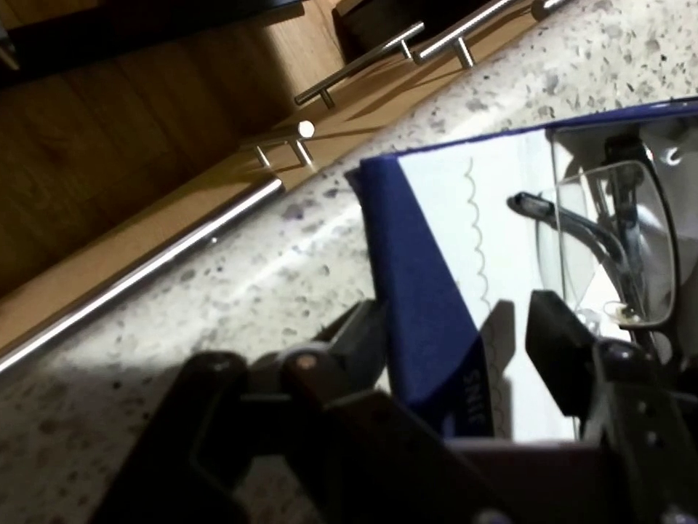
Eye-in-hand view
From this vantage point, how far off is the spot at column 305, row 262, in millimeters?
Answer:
~160 millimeters.
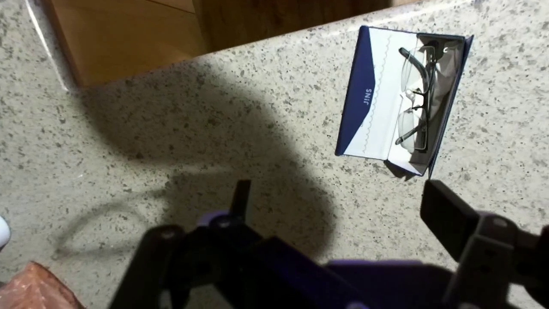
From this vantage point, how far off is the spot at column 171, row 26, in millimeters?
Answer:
~962 millimeters.
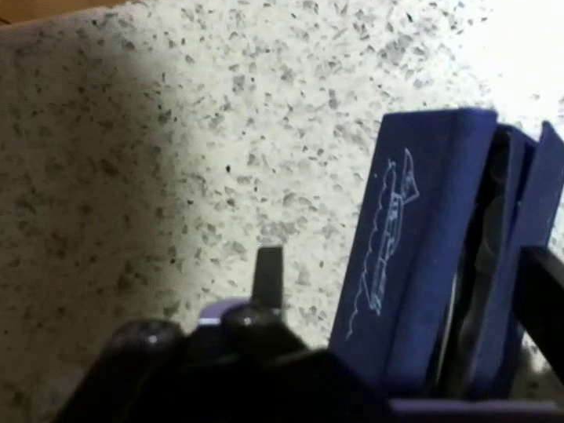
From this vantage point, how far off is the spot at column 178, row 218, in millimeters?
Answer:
~244 millimeters.
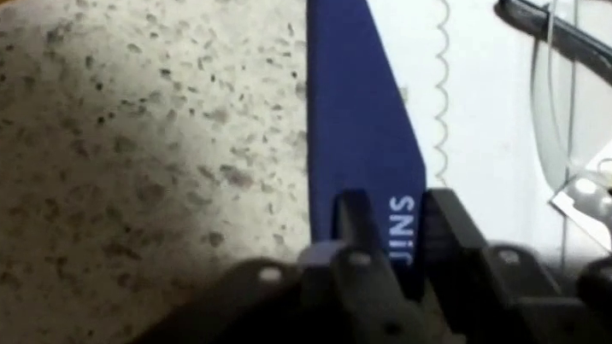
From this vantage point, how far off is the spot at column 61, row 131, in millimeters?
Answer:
~194 millimeters.
